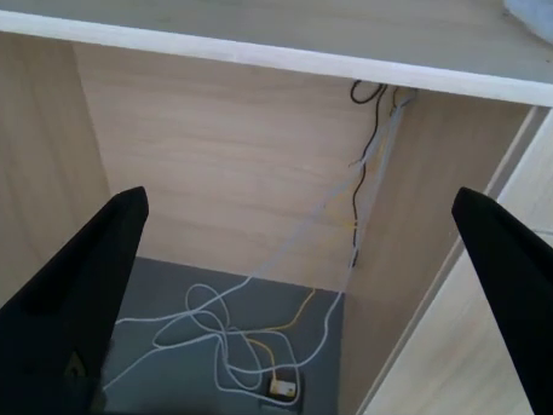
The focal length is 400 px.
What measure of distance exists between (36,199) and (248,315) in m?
0.636

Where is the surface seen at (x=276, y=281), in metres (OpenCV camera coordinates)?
(0.000, 0.236, 1.238)

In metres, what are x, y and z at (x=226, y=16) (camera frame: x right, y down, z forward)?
(-0.047, -0.182, 0.375)

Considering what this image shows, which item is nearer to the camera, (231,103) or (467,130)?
(467,130)

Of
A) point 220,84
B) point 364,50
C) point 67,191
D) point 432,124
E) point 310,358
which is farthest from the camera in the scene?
point 310,358

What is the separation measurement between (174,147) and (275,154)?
9.77 inches

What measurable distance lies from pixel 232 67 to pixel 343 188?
0.383 meters

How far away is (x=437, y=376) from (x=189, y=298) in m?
0.761

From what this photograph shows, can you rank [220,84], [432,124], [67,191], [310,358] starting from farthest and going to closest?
[310,358] → [67,191] → [220,84] → [432,124]

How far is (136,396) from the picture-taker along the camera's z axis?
1008mm

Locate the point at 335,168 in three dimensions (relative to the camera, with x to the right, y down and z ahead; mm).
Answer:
(140, -90, 932)

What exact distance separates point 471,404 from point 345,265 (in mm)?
514

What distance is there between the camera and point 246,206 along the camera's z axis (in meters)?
1.059

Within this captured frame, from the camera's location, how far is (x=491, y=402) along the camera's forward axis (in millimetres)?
666

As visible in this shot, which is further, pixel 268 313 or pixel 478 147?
pixel 268 313

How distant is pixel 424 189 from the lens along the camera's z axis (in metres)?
0.598

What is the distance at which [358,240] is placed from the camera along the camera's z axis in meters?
1.044

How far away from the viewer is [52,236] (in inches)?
36.74

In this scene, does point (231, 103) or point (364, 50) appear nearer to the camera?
point (364, 50)

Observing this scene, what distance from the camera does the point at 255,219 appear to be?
1.086m

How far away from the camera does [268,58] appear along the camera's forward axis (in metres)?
0.333

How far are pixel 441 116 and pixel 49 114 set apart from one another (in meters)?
0.750

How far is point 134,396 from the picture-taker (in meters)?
1.008
